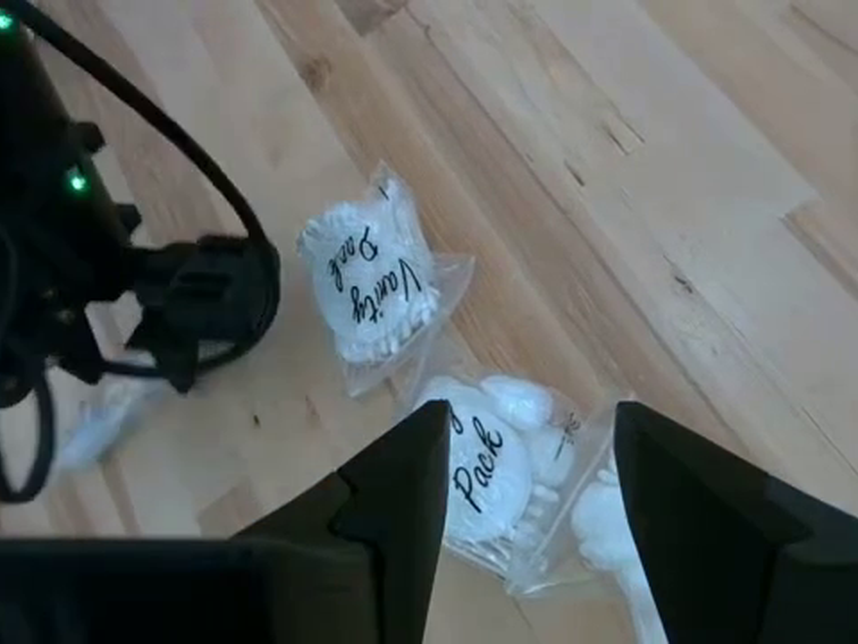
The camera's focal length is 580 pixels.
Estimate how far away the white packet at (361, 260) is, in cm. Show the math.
True size ≈ 8.2 cm
Opposite edges: (324, 213), (427, 346)
Apparent size = √((427 − 324)² + (346 − 213)²) = 168 px
Depth = focal length × true size / apparent size = 580 × 8.2 / 168 = 28.3 cm
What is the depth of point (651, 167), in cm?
28.9
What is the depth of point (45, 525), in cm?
33.4
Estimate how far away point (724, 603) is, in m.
0.067
